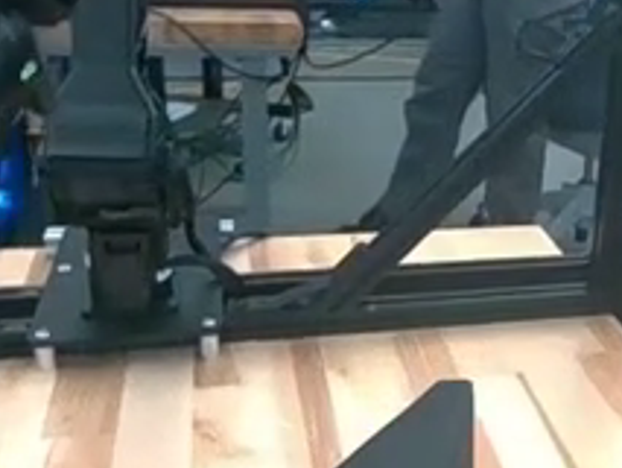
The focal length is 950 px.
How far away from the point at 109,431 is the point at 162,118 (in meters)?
0.20

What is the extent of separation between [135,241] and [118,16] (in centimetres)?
14.8

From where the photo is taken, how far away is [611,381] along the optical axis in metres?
0.63

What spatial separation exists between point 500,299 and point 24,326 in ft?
1.11

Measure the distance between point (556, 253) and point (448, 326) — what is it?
0.471ft

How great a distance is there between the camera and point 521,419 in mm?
596

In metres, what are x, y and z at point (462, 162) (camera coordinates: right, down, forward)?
(0.109, -0.051, 0.669)

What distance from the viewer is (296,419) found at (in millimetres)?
609

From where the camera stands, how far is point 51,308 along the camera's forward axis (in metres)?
0.70

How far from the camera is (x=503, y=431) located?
22.95 inches

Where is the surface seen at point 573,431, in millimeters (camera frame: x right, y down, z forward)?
(166, 125, 579)

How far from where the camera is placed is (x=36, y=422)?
616 millimetres

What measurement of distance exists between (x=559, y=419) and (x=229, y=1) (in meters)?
1.54

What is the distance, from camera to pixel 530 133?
65.8cm

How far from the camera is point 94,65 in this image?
2.077 ft

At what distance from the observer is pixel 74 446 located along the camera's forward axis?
1.949ft

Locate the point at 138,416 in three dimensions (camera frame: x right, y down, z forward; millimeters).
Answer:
(-104, 114, 618)

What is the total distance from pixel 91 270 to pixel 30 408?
0.336 ft
